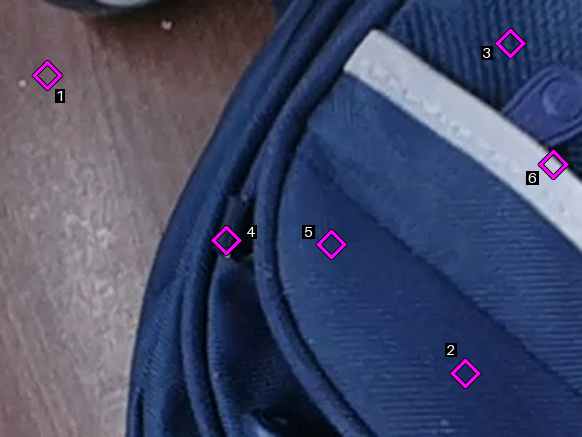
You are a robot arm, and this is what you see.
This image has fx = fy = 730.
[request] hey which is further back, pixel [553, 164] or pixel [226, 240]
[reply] pixel [226, 240]
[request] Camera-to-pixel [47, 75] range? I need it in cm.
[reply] 31.3cm
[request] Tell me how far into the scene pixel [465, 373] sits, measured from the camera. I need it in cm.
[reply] 11.8cm
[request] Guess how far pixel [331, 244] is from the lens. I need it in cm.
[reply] 13.0cm
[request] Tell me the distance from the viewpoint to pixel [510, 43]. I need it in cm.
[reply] 12.7cm
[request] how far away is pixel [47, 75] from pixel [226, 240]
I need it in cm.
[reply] 20.7cm
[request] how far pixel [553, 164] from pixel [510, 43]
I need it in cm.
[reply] 2.6cm
